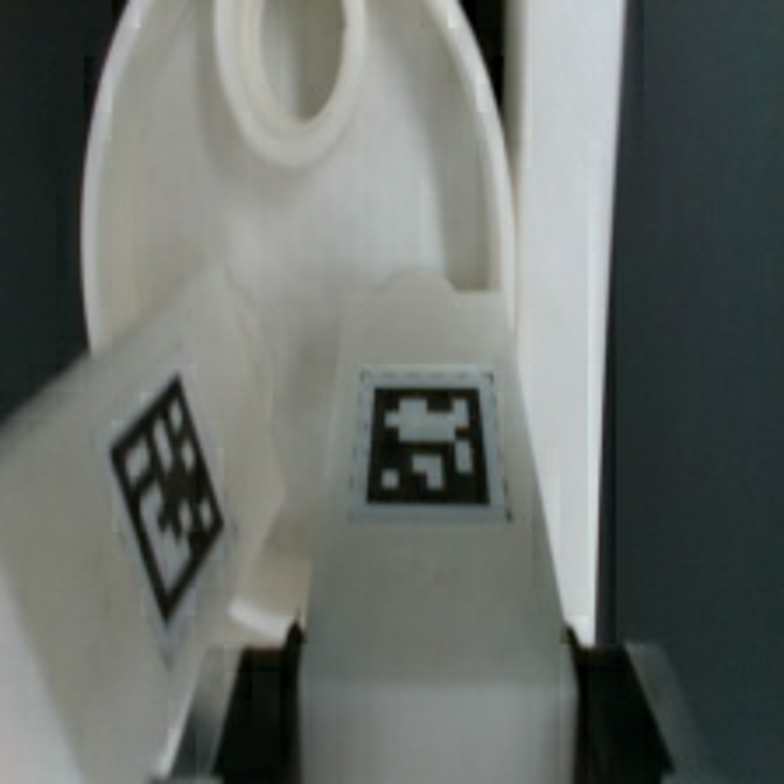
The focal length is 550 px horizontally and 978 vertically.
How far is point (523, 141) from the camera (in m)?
0.124
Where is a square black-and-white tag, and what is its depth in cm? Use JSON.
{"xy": [425, 442], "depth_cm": 8.7}
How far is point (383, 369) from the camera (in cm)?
9.6
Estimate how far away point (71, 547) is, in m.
0.086
